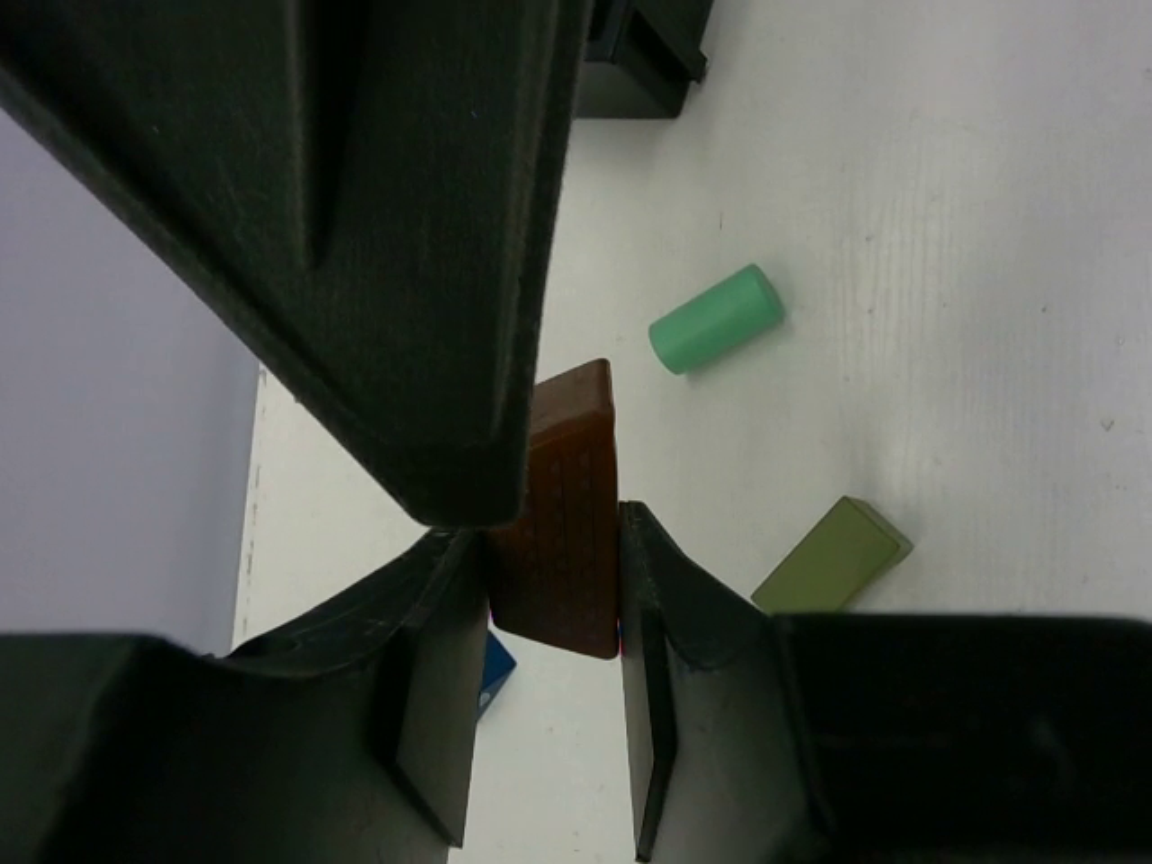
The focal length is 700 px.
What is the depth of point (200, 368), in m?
0.609
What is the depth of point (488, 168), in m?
0.068
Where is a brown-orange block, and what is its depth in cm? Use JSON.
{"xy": [562, 513], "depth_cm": 13.1}
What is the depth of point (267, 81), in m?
0.061
